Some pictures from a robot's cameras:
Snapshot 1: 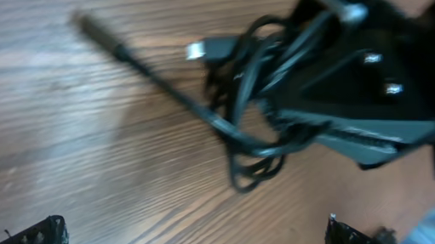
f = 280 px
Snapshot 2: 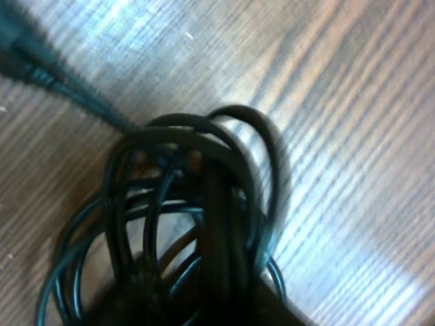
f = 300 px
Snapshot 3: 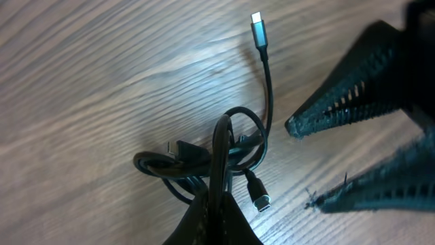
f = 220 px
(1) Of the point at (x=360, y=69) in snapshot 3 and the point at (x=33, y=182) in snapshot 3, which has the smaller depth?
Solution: Looking at the point at (x=360, y=69) in snapshot 3 and the point at (x=33, y=182) in snapshot 3, what sits nearer the lens is the point at (x=360, y=69) in snapshot 3.
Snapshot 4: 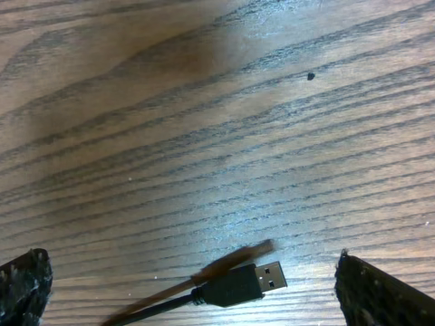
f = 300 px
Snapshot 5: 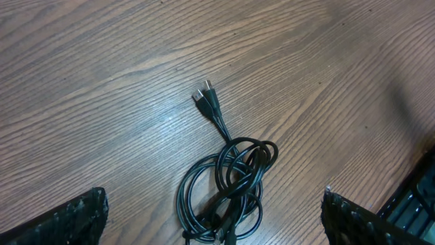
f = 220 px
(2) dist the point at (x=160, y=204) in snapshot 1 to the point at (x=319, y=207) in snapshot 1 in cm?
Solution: From the point at (x=160, y=204) in snapshot 1 to the point at (x=319, y=207) in snapshot 1 it is 25.0cm.
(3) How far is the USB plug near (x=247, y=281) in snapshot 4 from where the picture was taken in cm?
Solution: In camera coordinates, the USB plug near (x=247, y=281) in snapshot 4 has a depth of 14.2cm.
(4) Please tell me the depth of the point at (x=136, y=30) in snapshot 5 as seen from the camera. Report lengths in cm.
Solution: The point at (x=136, y=30) in snapshot 5 has a depth from the camera of 30.1cm.
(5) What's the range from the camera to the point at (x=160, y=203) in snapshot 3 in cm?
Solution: Along the camera's viewing axis, the point at (x=160, y=203) in snapshot 3 is 22.2cm out.
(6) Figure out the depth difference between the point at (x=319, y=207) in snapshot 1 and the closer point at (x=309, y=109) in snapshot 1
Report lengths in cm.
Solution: The camera's distance to the point at (x=319, y=207) in snapshot 1 is greater than its distance to the point at (x=309, y=109) in snapshot 1 by 25.6cm.
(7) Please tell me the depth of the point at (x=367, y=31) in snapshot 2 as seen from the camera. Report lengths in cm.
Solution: From the look of it, the point at (x=367, y=31) in snapshot 2 is 14.2cm from the camera.
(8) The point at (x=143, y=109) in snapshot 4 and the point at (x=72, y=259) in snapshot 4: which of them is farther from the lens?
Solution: As for the point at (x=143, y=109) in snapshot 4 and the point at (x=72, y=259) in snapshot 4, the farther away is the point at (x=72, y=259) in snapshot 4.
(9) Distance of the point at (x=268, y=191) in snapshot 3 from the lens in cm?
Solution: The distance from the camera to the point at (x=268, y=191) in snapshot 3 is 23.3cm.
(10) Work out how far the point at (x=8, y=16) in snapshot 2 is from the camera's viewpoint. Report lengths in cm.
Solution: The estimated depth of the point at (x=8, y=16) in snapshot 2 from the camera is 10.1cm.
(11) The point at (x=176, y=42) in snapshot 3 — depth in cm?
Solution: The photo places the point at (x=176, y=42) in snapshot 3 at a depth of 22.1cm.
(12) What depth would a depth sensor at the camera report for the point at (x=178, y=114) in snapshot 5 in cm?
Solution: The point at (x=178, y=114) in snapshot 5 has a depth from the camera of 28.9cm.
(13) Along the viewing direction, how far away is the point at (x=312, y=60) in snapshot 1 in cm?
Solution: The distance between the lens and the point at (x=312, y=60) in snapshot 1 is 15.9cm.
